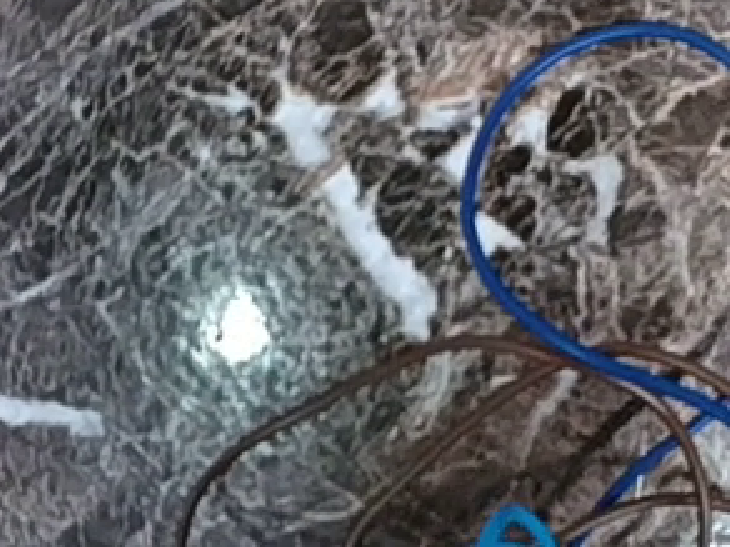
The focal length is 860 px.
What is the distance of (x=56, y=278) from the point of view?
0.129m

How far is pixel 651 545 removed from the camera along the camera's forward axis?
11.7cm

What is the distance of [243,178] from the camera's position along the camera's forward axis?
12.0cm

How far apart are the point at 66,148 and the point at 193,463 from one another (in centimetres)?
5.3

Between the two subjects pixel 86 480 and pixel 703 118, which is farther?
pixel 86 480

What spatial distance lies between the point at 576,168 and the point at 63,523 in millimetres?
101

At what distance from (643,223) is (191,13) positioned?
0.069 m

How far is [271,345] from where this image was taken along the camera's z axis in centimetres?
12.4

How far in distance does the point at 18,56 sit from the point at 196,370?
0.057m

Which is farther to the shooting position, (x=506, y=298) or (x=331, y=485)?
(x=331, y=485)

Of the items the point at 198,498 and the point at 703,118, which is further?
the point at 198,498

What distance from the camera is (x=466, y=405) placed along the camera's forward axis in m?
0.119

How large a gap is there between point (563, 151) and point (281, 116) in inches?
1.53

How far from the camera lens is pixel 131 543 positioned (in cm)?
13.4

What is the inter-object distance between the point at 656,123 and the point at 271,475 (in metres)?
0.075

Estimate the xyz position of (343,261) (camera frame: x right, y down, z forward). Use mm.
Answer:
(-3, -2, 120)

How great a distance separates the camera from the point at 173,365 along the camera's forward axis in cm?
12.7

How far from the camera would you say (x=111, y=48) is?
0.397ft

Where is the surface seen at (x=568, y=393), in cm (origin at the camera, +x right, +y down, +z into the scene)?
(2.8, 1.6, 11.6)

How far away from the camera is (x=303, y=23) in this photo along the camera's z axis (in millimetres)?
115

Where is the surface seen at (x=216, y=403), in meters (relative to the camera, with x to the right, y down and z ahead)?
(-0.022, 0.020, 0.127)
